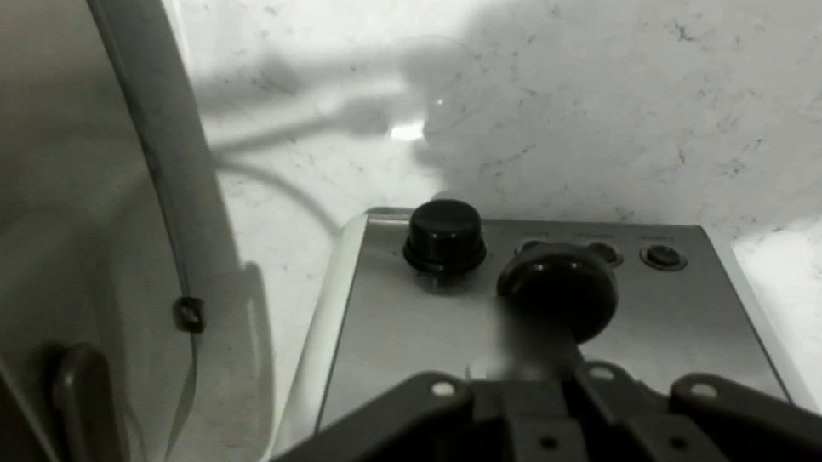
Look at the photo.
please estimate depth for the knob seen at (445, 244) From the viewpoint of this photo, the knob seen at (445, 244) is 0.212 m away.
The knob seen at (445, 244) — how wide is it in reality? The breadth of the knob seen at (445, 244) is about 0.025 m.
